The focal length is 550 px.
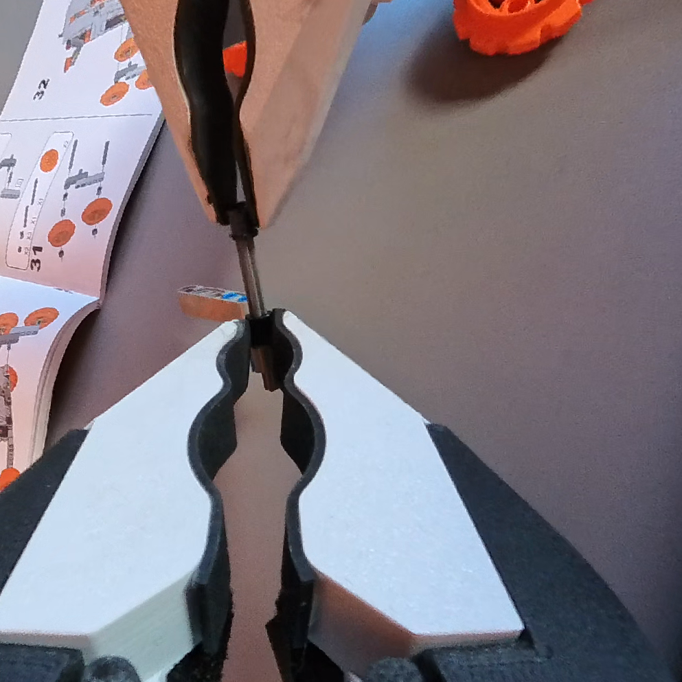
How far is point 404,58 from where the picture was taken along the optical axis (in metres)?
0.201

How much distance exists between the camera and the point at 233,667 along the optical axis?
0.161m

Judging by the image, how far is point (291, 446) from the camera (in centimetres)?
10.8

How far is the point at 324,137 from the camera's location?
0.204 metres

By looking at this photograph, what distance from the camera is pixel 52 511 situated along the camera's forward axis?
0.239 ft

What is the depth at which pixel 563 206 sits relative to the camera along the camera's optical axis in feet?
0.547

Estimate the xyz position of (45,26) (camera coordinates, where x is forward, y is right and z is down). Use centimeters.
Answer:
(29.5, -16.6, -17.2)

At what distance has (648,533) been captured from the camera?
0.451 feet

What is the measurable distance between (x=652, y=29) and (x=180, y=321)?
0.555 feet

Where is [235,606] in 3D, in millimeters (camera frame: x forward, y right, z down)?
(166, -35, 84)

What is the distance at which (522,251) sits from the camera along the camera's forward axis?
0.167 meters

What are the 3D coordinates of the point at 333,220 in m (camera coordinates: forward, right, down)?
(0.193, -0.005, -0.040)

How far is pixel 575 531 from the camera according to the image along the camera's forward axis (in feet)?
0.467
